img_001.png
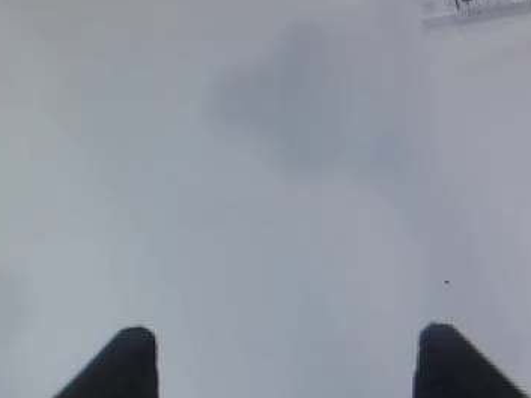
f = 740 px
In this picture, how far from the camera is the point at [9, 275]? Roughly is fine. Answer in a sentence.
By my estimate, the point at [9, 275] is 12 in from the camera.
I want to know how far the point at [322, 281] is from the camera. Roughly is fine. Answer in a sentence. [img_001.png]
The depth of the point at [322, 281] is 13 in.
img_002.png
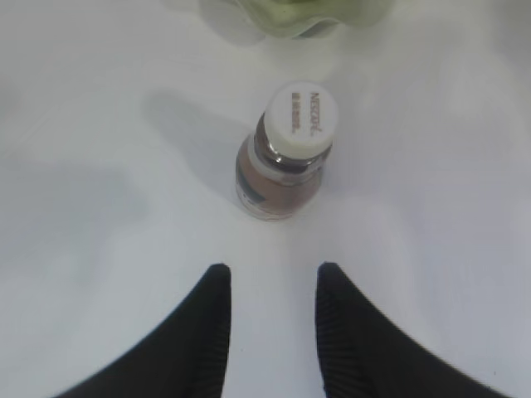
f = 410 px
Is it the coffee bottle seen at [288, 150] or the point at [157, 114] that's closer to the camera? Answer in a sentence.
The coffee bottle seen at [288, 150] and the point at [157, 114] differ in depth, and the closer of them is the coffee bottle seen at [288, 150].
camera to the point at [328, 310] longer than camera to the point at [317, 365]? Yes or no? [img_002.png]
no
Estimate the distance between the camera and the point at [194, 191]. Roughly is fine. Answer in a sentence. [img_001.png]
The point at [194, 191] is at a depth of 13 in.
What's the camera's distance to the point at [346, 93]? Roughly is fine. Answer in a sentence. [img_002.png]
From where the picture was taken, the point at [346, 93] is about 14 in away.
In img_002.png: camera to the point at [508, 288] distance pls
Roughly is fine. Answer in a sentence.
From where the picture was taken, the point at [508, 288] is about 13 in away.
